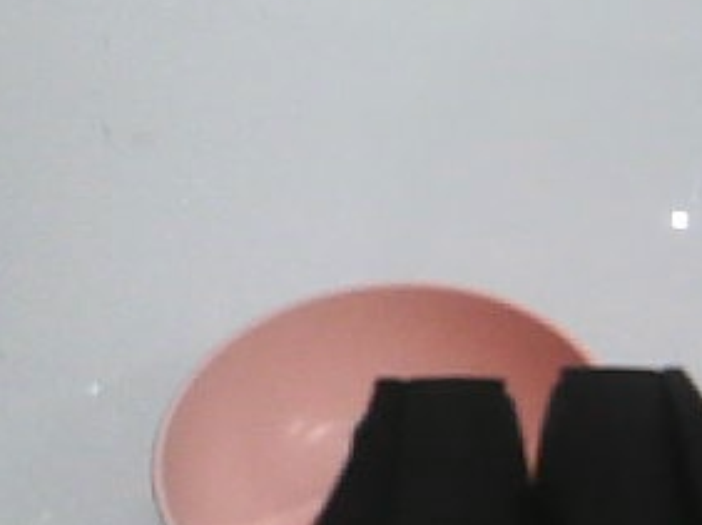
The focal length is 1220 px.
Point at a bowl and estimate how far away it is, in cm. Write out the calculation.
Pixel: (252, 444)
Opposite edges: (163, 515), (530, 316)
Size in pixels = sqrt((530 - 163)**2 + (515 - 316)**2) = 417 px
Physical size ~ 13.2 cm
Depth = focal length * physical size / size in pixels = 1220 * 13.2 / 417 = 38.6 cm
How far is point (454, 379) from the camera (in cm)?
11.5
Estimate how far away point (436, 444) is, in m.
0.101
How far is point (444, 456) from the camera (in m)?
0.099
